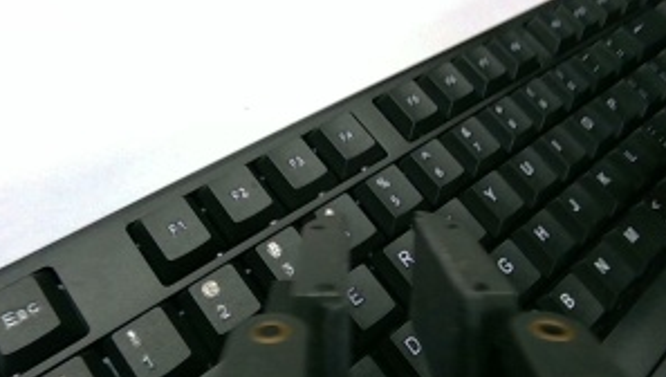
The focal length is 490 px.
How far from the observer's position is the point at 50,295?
10.9 cm

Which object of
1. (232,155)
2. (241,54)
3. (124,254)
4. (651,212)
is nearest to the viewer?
(124,254)

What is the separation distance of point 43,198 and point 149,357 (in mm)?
66

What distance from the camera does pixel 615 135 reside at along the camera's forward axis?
0.587ft

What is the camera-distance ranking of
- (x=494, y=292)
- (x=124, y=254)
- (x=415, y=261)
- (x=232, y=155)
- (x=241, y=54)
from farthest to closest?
1. (x=241, y=54)
2. (x=232, y=155)
3. (x=124, y=254)
4. (x=415, y=261)
5. (x=494, y=292)

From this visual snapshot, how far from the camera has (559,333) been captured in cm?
6.6

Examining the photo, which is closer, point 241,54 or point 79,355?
point 79,355

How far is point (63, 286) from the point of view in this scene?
113mm

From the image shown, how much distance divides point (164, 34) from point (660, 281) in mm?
190

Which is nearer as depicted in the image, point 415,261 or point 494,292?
point 494,292

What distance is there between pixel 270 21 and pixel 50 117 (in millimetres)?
90

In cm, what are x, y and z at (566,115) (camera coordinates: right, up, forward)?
(8.7, 2.7, 18.2)

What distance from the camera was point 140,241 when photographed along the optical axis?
0.122 metres

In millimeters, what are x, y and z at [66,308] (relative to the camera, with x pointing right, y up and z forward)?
(-61, -27, 110)

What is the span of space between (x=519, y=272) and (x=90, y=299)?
0.368 feet

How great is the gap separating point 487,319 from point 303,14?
0.551 ft

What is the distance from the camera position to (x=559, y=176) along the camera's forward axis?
6.40 inches

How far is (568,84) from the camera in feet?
0.604

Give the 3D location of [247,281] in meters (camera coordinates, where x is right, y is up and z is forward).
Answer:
(-0.021, -0.023, 0.120)

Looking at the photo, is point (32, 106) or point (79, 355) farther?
point (32, 106)

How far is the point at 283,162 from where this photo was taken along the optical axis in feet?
0.451

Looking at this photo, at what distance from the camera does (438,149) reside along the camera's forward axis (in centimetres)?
15.3

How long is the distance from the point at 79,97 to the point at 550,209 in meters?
0.157
